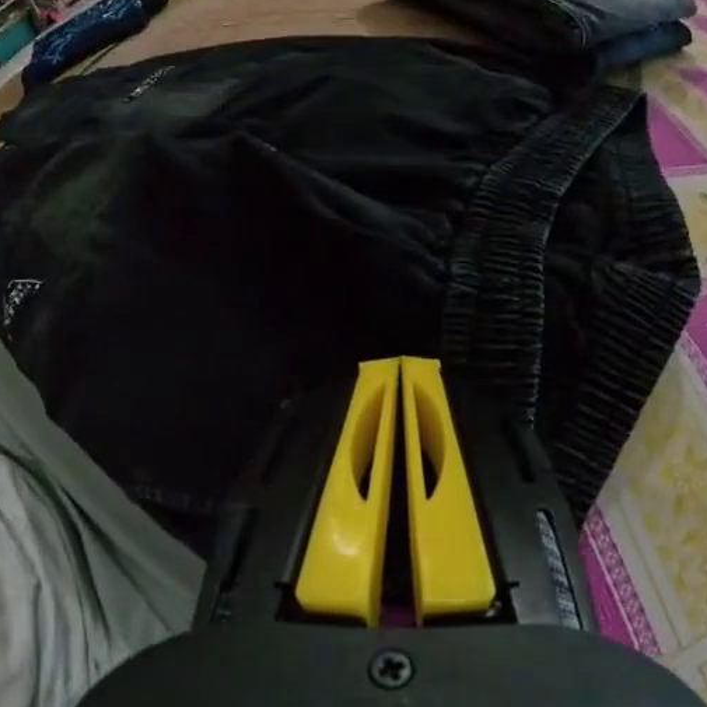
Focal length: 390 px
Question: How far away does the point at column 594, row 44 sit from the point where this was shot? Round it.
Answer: 0.27 metres or so.

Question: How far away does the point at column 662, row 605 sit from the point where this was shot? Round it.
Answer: 0.14 metres or so.

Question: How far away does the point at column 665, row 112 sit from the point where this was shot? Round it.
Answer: 0.29 metres or so.

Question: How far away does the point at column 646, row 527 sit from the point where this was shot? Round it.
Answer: 0.15 metres or so.

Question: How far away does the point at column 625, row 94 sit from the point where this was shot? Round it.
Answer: 0.26 metres or so.

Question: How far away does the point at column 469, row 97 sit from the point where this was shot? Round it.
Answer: 0.31 metres or so.

